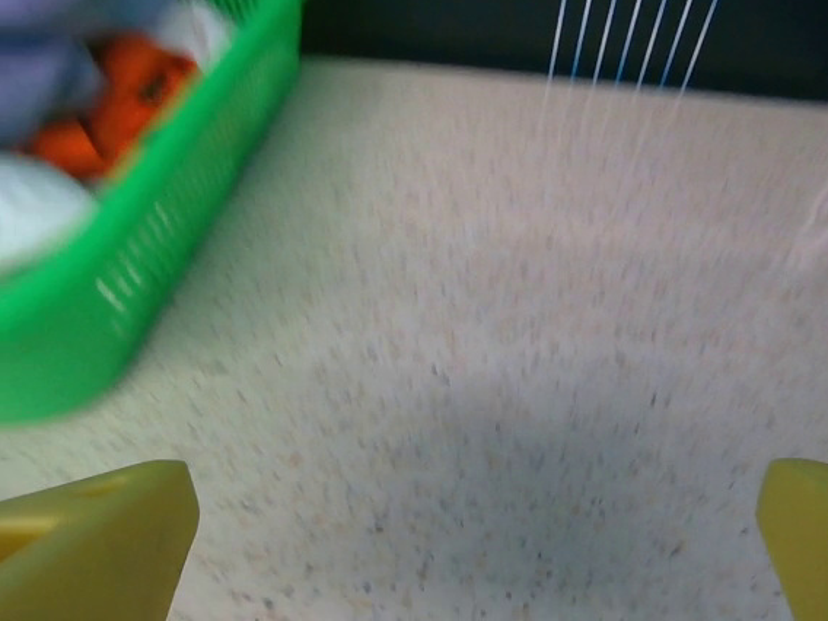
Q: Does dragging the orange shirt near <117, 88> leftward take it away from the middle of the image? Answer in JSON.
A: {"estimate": "yes"}
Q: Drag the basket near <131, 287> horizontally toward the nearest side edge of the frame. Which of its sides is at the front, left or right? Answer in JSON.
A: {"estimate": "left"}
